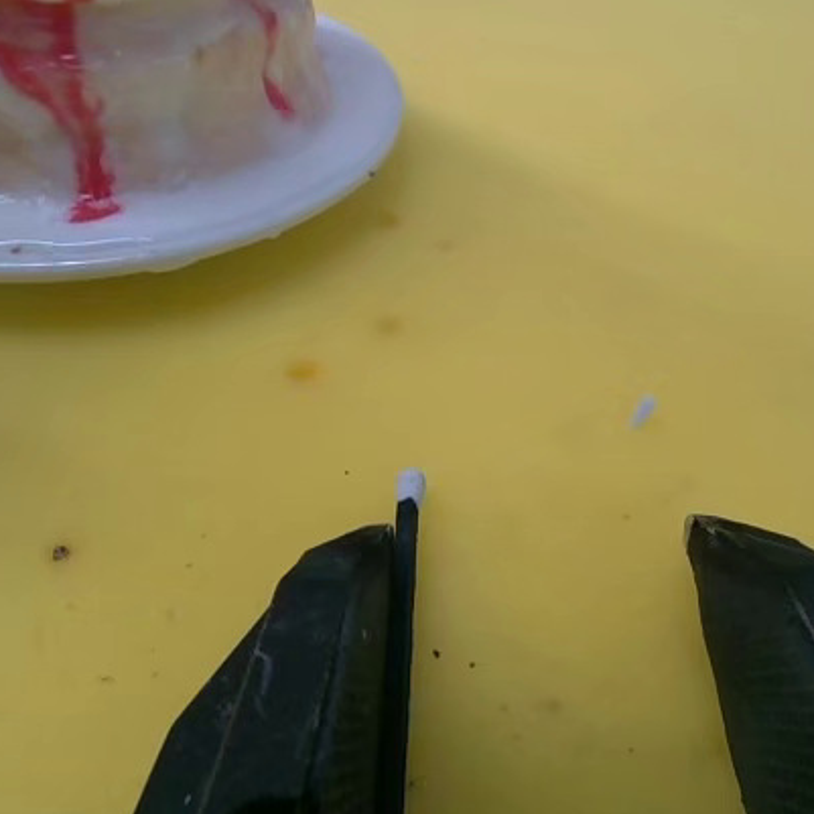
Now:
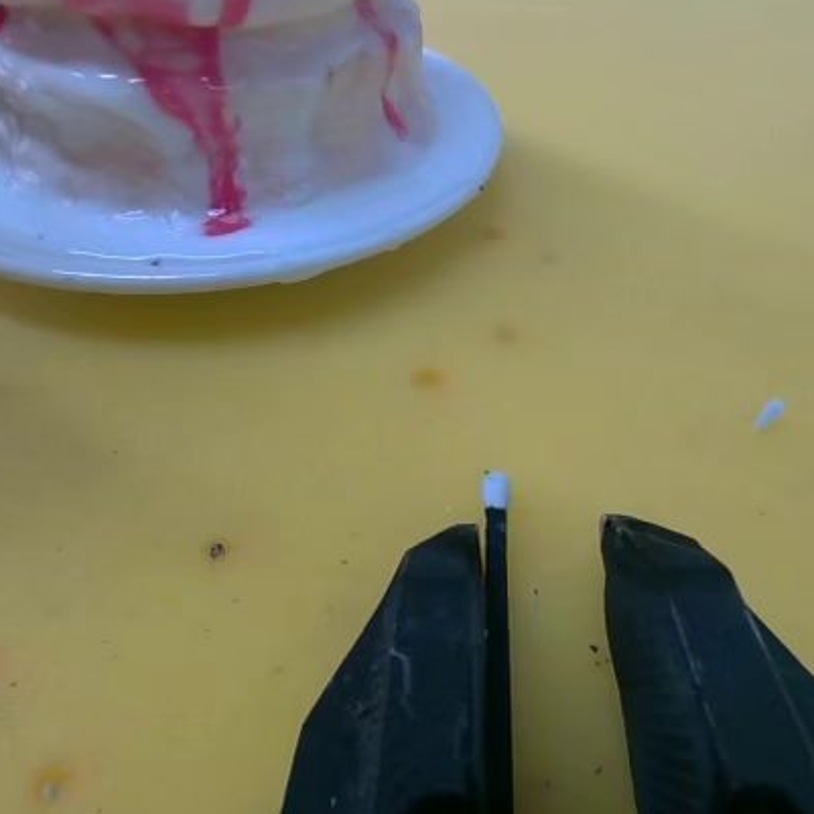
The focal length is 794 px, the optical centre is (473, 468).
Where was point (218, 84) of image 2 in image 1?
[76, 63]
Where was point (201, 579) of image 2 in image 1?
[40, 584]
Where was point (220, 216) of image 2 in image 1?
[87, 201]
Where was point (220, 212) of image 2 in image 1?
[87, 196]
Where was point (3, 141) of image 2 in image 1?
out of view
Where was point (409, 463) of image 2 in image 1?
[269, 461]
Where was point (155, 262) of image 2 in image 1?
[15, 249]
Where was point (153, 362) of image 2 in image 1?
[16, 353]
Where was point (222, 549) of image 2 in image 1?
[66, 552]
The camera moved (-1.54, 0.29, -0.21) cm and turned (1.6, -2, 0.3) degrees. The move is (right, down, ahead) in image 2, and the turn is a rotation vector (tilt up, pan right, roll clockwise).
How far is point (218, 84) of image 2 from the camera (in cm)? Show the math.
Match in image 1: (76, 63)
Lens distortion: too large to triangulate
Estimated depth ≈ 12.1 cm
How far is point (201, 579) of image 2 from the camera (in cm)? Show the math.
Match in image 1: (40, 584)
Lens distortion: small
Corrected for the turn = (40, 584) rotated by (-1.6, 2, -0.3) degrees = (74, 607)
Shift in x = 74 - 201 = -127 px
Pixels from centre = 74 - 473 = -399 px
Depth = (focal length · move right - pixels from centre · move ahead) / shift = (794 · (-1.54) - (-399) · (-0.21)) / (-127) = (-1222.76 - 83.79) / (-127) = -1306.55 / (-127) = 10.3 cm
